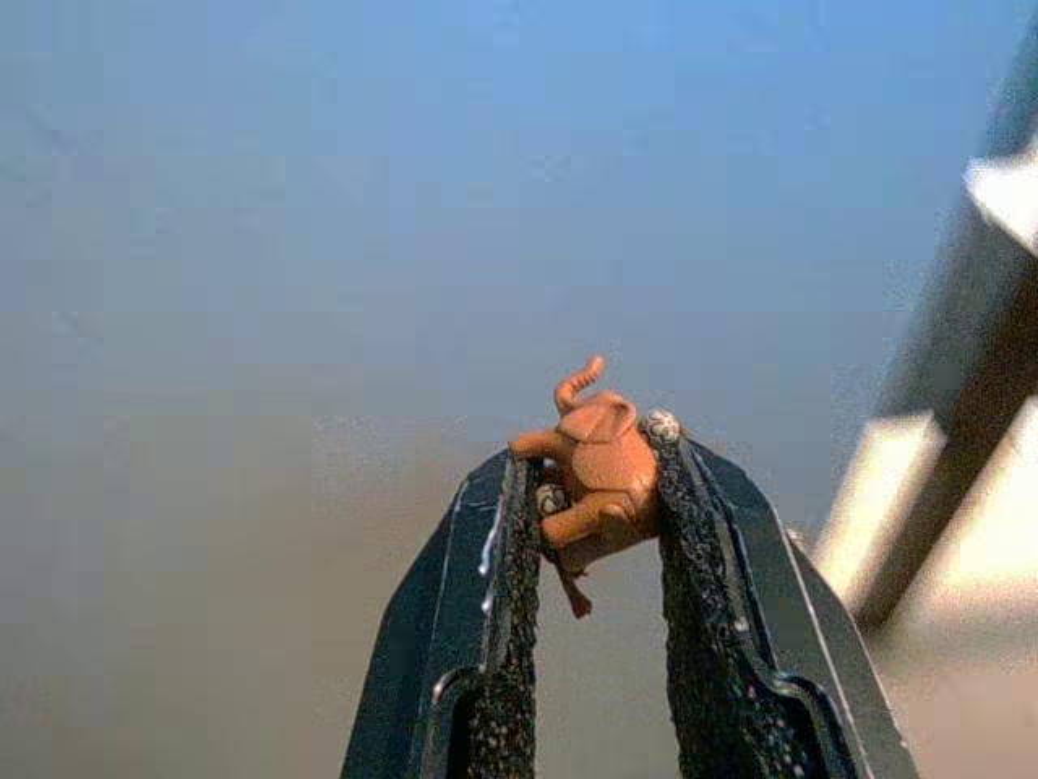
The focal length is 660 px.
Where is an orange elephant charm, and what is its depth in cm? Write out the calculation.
Position in the image: (604, 461)
Edge pixels: (530, 434), (649, 537)
Apparent span = sqrt((649 - 530)**2 + (537 - 434)**2) = 157 px
Real span ~ 2.4 cm
Depth = focal length * real span / apparent span = 660 * 2.4 / 157 = 10.1 cm
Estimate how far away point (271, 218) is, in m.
0.23
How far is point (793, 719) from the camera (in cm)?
6.4
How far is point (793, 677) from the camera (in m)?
0.07
